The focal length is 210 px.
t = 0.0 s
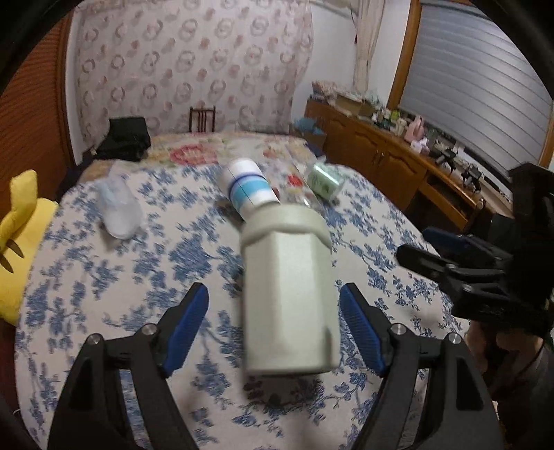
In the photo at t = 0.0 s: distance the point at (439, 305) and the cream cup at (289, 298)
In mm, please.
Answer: About 267 mm.
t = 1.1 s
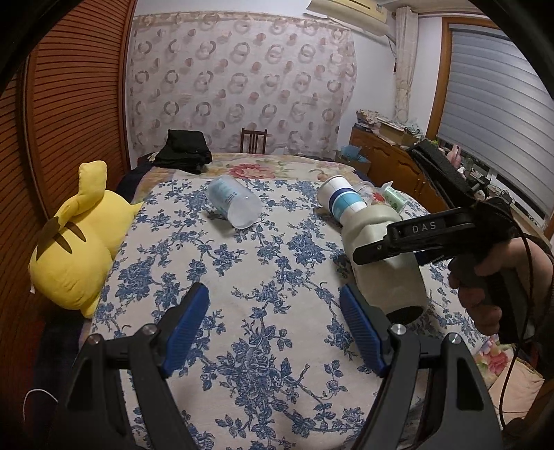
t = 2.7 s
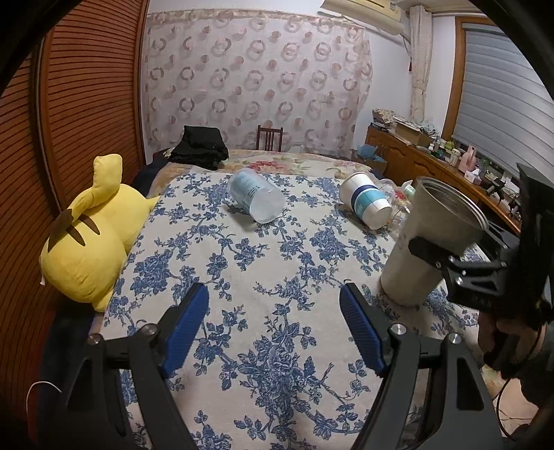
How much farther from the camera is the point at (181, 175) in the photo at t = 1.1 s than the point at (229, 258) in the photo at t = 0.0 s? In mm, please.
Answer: 742 mm.
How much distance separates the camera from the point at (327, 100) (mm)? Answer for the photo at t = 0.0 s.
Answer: About 1724 mm.
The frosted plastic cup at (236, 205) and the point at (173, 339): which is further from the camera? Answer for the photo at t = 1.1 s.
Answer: The frosted plastic cup at (236, 205).
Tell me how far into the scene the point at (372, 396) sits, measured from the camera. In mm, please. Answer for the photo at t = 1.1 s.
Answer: About 136 mm.
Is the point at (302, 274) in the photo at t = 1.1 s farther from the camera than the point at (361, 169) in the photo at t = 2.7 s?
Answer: No.
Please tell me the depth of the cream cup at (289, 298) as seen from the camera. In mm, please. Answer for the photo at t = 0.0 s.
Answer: About 124 mm.
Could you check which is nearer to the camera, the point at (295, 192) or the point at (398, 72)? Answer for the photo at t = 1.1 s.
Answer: The point at (295, 192).
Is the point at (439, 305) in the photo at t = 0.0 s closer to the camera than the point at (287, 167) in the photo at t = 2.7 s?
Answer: Yes.
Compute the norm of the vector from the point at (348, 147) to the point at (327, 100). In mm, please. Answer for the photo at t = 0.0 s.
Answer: About 591 mm.
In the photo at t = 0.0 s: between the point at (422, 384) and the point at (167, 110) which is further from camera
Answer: The point at (167, 110).
